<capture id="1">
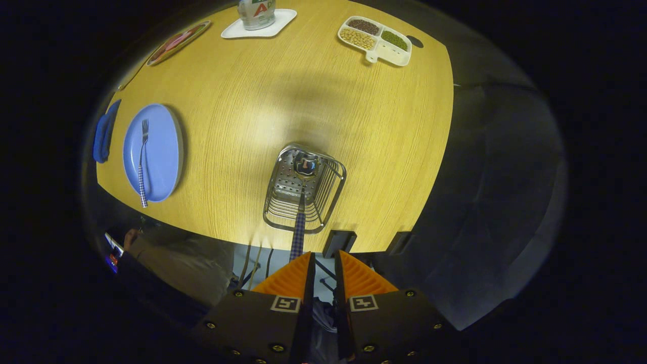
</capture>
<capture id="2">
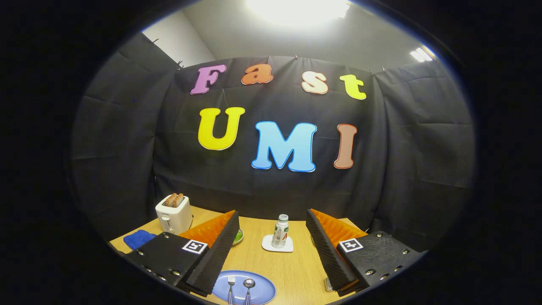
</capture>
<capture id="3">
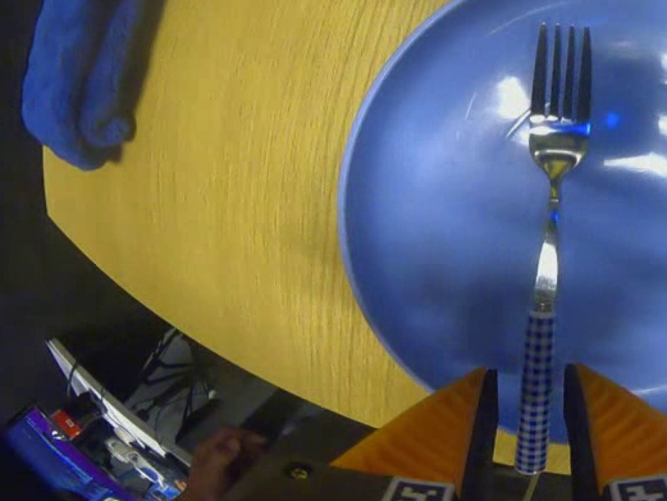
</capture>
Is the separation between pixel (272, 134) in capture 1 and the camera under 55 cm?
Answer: yes
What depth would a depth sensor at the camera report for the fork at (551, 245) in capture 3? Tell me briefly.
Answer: 12.9 cm, roughly.
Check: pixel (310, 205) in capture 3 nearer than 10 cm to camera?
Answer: no
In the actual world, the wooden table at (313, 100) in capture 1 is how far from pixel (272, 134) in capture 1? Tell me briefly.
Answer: Approximately 8.8 cm.
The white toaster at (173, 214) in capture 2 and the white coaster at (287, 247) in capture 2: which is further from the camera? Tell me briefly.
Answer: The white coaster, by depth.
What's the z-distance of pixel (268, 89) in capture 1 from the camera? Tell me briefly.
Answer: Roughly 20.0 cm from the viewpoint.
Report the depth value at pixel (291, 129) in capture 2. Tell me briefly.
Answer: That's 75.6 cm.
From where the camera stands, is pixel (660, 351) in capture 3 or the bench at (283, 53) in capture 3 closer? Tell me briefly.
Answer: Pixel (660, 351) in capture 3 is in front.
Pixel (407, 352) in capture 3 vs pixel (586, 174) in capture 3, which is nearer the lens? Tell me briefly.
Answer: Should be pixel (586, 174) in capture 3.
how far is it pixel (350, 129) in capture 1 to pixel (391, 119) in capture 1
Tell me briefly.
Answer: Just about 8.5 cm.
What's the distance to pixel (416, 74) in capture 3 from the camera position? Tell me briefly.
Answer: Estimated at 11.9 cm.
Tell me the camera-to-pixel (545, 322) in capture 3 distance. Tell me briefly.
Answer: Pixel (545, 322) in capture 3 sits about 12.5 cm away.
